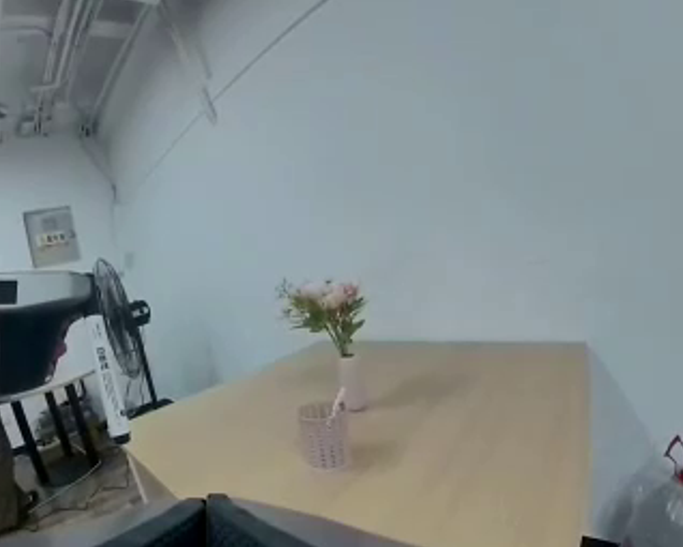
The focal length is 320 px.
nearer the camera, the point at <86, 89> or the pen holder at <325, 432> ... pen holder at <325, 432>
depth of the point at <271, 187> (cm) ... 157
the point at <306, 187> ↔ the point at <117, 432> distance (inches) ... 54
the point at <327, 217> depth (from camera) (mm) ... 1425
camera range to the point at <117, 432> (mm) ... 184
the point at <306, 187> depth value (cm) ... 146
